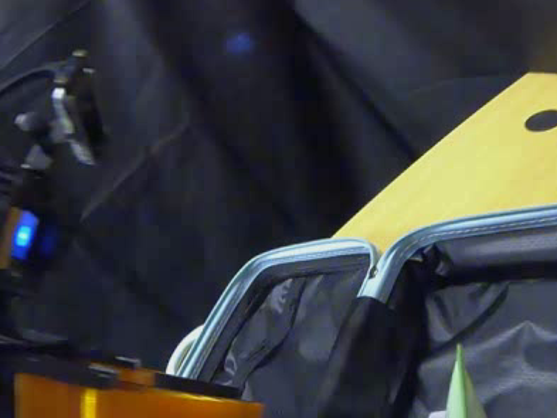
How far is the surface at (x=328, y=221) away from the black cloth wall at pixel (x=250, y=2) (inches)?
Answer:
22.7 inches
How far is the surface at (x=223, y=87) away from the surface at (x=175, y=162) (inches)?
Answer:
7.6 inches
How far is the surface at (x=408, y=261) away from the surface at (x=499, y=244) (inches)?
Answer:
3.2 inches
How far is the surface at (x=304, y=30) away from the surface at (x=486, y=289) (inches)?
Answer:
30.9 inches
